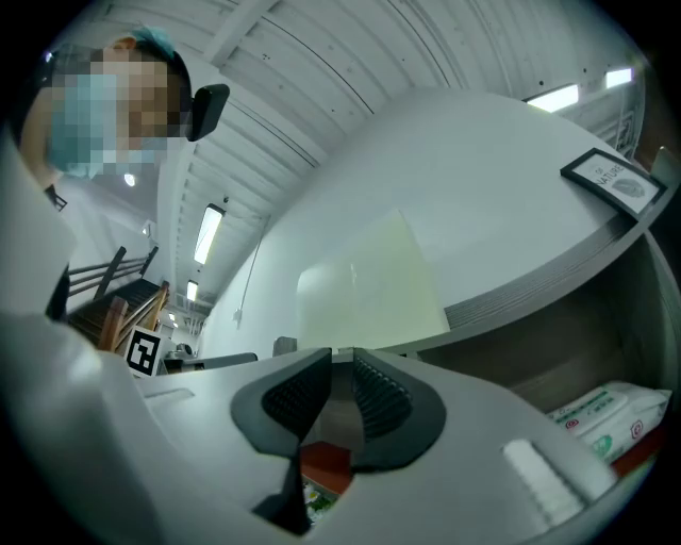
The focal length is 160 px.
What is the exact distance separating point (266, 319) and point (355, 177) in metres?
0.84

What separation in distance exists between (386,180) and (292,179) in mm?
1347

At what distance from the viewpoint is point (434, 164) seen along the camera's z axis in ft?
1.31

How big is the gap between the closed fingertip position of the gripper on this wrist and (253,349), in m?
0.88

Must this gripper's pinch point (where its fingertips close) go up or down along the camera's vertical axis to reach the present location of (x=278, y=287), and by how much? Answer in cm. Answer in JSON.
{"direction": "down", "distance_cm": 4.3}

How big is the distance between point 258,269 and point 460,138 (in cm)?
144.7

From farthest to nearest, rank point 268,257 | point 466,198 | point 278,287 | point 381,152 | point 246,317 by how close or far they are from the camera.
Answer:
point 268,257 → point 246,317 → point 278,287 → point 381,152 → point 466,198

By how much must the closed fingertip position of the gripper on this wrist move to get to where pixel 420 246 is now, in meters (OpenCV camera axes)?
(0.181, -0.106, 0.236)

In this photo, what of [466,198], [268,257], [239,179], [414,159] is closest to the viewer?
[466,198]

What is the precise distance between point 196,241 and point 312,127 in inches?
96.30

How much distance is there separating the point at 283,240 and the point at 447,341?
1.09 meters

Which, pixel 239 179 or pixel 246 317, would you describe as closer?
pixel 246 317

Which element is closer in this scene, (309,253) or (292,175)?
(309,253)

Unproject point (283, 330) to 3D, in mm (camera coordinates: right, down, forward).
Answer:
(-248, 250, 613)

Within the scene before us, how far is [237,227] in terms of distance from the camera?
1939 mm

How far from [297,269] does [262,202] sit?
1.46 m

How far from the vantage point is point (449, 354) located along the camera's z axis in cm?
21.8

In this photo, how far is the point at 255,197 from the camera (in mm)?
1630

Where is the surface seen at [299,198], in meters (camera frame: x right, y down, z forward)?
(-0.361, -0.576, 1.215)

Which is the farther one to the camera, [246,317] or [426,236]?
[246,317]

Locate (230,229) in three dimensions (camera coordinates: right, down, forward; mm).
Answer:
(-1593, -564, 1946)

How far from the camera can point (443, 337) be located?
0.448 ft

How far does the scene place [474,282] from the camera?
23.8 centimetres

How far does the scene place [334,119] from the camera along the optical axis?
106.8cm

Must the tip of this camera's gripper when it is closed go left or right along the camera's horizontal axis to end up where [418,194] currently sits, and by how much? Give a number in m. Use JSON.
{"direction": "right", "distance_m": 0.216}

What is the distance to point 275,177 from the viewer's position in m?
1.47

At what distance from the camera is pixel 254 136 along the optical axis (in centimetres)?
110.5
